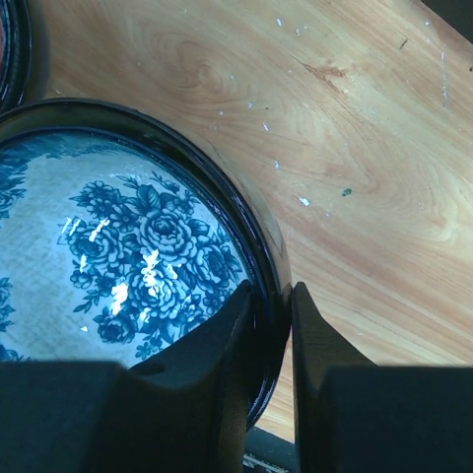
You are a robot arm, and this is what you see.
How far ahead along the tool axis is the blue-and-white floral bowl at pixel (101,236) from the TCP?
1.2 inches
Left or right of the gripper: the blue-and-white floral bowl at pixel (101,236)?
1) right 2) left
2) left
